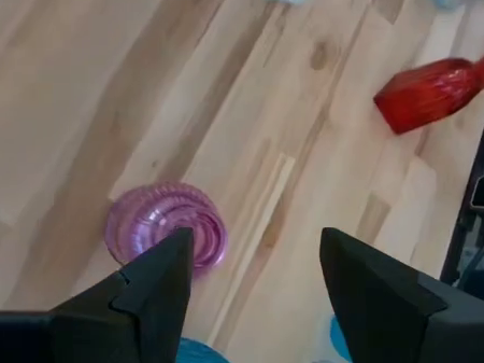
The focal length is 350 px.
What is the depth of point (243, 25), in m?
0.323
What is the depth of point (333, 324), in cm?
33.5
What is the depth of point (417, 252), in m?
0.387
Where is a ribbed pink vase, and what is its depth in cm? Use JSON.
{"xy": [155, 211], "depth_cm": 21.2}
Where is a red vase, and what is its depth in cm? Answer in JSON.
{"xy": [425, 94], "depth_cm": 33.9}
